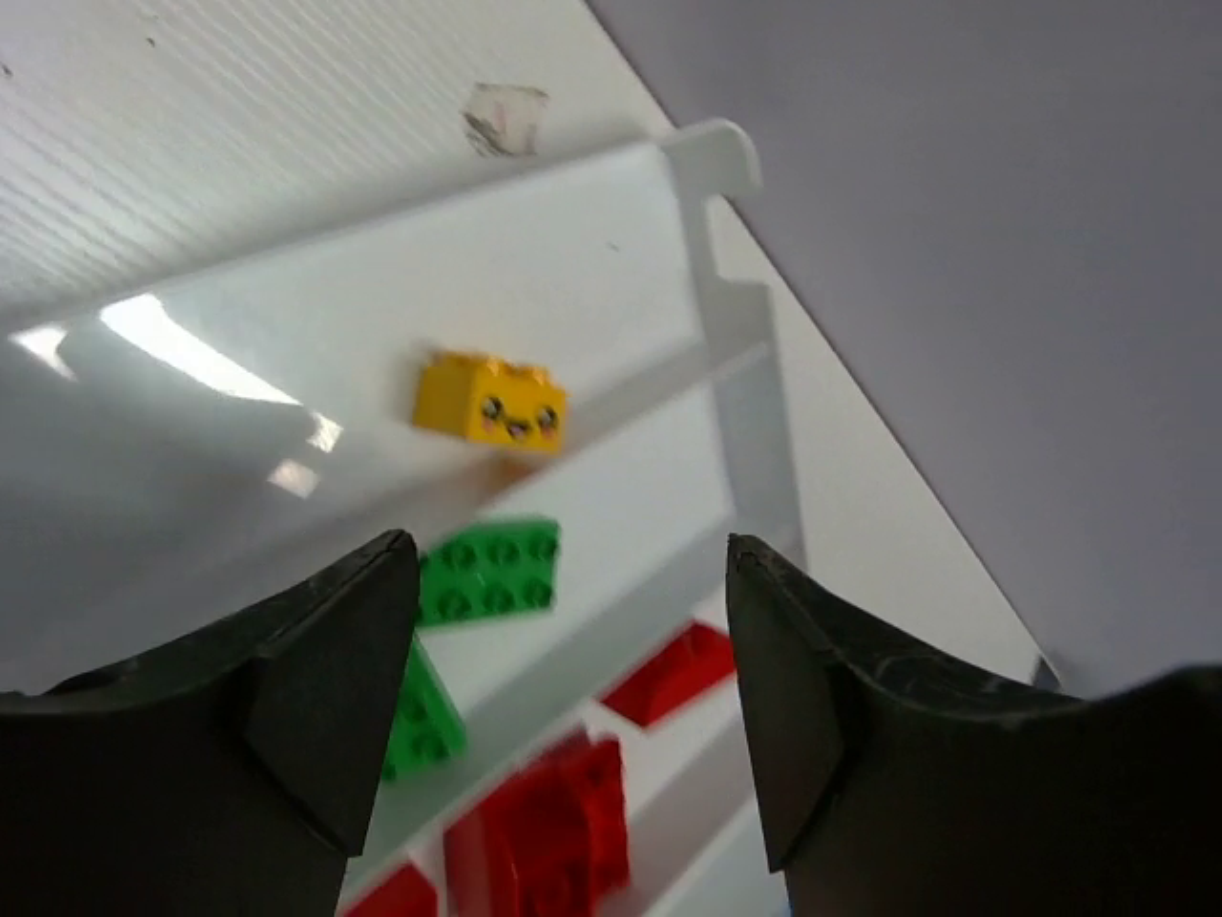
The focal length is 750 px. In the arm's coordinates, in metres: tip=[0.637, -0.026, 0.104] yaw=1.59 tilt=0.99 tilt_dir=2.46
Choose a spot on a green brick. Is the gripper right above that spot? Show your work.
Green brick: at (493, 572)
Going straight down, the gripper lands at: (363, 483)
Gap right in the image: about 0.036 m
Gap up in the image: about -0.033 m
Image right, in the arm's axes = (cos(yaw), sin(yaw)) = (cos(1.59), sin(1.59)) = (-0.019, 1.000)
Image up, in the arm's axes = (-sin(yaw), cos(yaw)) = (-1.000, -0.019)
Move = gap right * image right + gap up * image up = 0.036 * (-0.019, 1.000) + (-0.033) * (-1.000, -0.019) = (0.032, 0.037) m
Goal = tip + move = (0.637, -0.026) + (0.032, 0.037) = (0.669, 0.011) m
Length of the move = sqrt(0.032^2 + 0.037^2) = 0.049 m
Lined up (within 0.02 m)? 0.049 >= 0.02, so no
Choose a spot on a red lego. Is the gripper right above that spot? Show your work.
Red lego: at (697, 660)
Going straight down, the gripper lands at: (363, 483)
Gap right in the image: about 0.112 m
Gap up in the image: about -0.079 m
Image right, in the arm's axes = (cos(yaw), sin(yaw)) = (cos(1.59), sin(1.59)) = (-0.019, 1.000)
Image up, in the arm's axes = (-sin(yaw), cos(yaw)) = (-1.000, -0.019)
Move = gap right * image right + gap up * image up = 0.112 * (-0.019, 1.000) + (-0.079) * (-1.000, -0.019) = (0.077, 0.114) m
Goal = tip + move = (0.637, -0.026) + (0.077, 0.114) = (0.714, 0.088) m
Length of the move = sqrt(0.077^2 + 0.114^2) = 0.138 m
Lined up (within 0.02 m)? 0.138 >= 0.02, so no
